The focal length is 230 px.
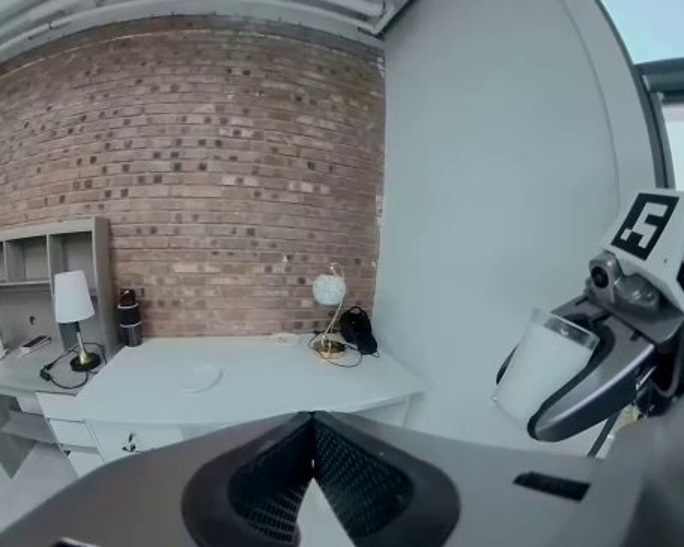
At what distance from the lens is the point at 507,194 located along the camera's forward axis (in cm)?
61.4

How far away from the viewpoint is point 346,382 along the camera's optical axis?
0.74 m

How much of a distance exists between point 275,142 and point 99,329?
1.20m

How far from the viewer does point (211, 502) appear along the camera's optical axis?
0.03 meters

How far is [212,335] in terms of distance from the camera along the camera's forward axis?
95.8cm

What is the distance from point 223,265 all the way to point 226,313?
0.769ft

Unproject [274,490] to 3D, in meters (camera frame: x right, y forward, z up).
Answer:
(-0.022, 0.055, -0.076)

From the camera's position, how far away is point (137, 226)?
30.25 inches

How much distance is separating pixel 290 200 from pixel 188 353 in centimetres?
83.5

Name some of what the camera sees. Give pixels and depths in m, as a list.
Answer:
- dish (200, 374): 0.623 m

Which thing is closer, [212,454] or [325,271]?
[212,454]

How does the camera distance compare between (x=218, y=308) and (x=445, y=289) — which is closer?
(x=445, y=289)

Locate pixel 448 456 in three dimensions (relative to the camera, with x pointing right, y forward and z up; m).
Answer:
(0.034, 0.053, -0.053)

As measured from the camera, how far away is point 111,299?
70.9 cm

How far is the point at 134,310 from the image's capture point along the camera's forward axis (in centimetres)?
71.2

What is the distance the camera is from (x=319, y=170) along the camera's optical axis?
109.7 cm

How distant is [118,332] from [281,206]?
1.01 m

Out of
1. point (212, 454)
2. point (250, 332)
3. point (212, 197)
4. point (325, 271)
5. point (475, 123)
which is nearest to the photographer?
point (212, 454)
